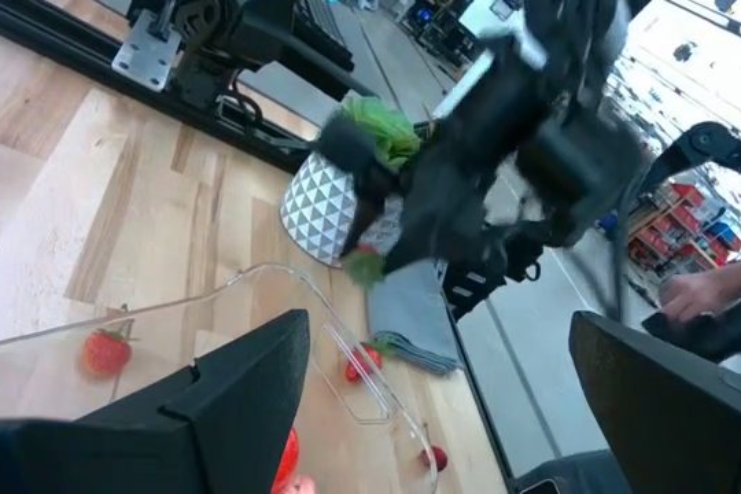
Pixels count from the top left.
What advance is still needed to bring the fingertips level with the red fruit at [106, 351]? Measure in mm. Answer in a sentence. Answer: Counting only the direction the gripper points, the red fruit at [106, 351] is ahead of the jaw tips by 141 mm.
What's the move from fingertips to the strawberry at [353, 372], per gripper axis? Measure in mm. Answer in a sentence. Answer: Reaching the strawberry at [353, 372] means the fingers travel 56 mm left, 189 mm down and 251 mm forward.
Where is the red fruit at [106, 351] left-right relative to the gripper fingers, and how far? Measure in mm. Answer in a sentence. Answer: With respect to the gripper tips, the lateral displacement of the red fruit at [106, 351] is 196 mm left.
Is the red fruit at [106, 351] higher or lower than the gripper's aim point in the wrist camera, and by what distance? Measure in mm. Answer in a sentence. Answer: In the tool frame, the up-or-down offset from the tool line to the red fruit at [106, 351] is 98 mm down.
